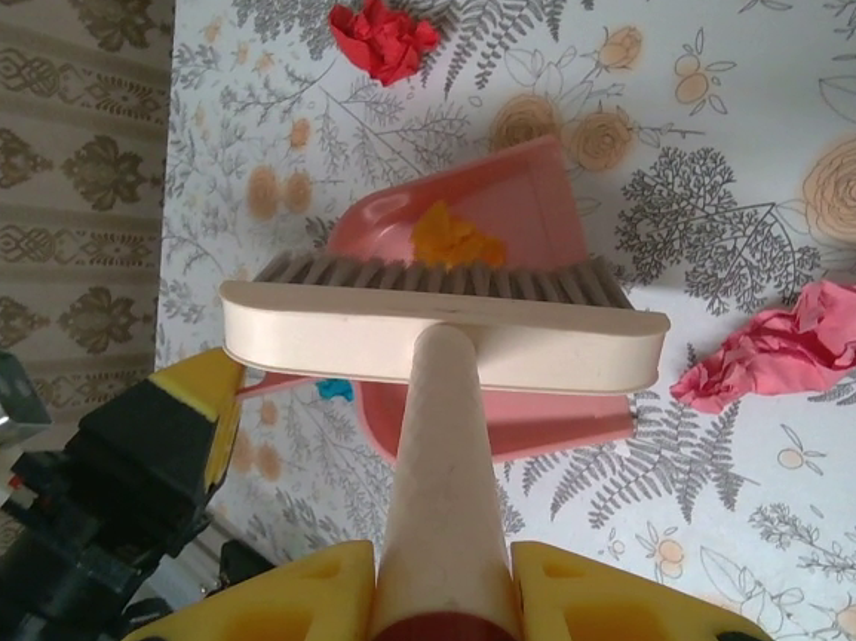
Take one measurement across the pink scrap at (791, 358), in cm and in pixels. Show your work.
True size: about 3.5 cm
Endpoints: (756, 315), (818, 391)
Apparent size = sqrt((818 - 756)^2 + (391 - 315)^2) = 98 px
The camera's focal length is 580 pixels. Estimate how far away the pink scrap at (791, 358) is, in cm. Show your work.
Depth = focal length * true size / apparent size = 580 * 3.5 / 98 = 20.7 cm
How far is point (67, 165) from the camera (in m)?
0.514
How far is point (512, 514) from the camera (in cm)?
31.1
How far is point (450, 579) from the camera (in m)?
0.081
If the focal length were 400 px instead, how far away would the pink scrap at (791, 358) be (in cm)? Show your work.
Depth = focal length * true size / apparent size = 400 * 3.5 / 98 = 14.3 cm
